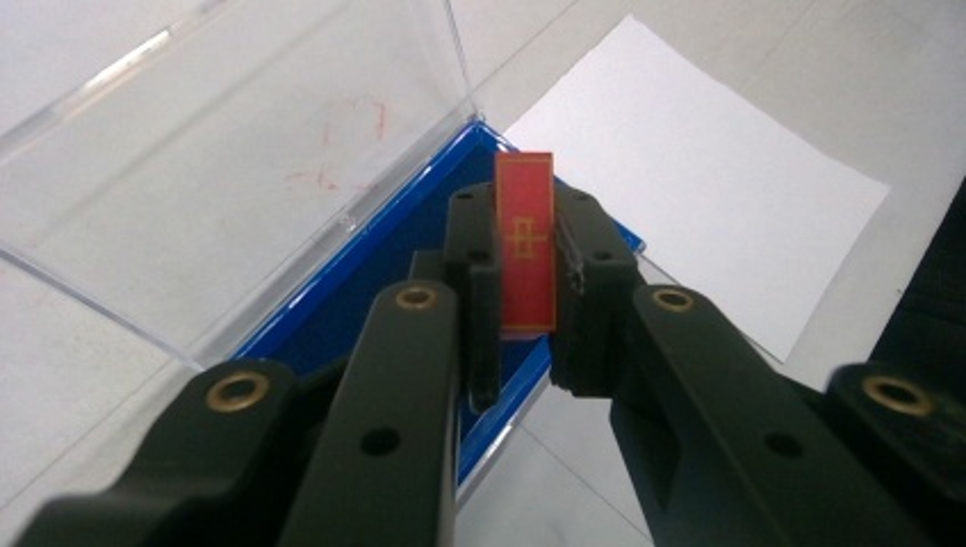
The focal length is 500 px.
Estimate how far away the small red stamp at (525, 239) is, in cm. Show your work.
True size ≈ 3.9 cm
Endpoints: (525, 153), (525, 338)
Size in pixels = 338 − 153 = 185 px
Distance from the camera = focal length × true size / size in pixels = 500 × 3.9 / 185 = 10.5 cm
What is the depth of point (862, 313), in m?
0.204
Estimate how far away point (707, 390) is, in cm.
6.1
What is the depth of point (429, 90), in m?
0.220
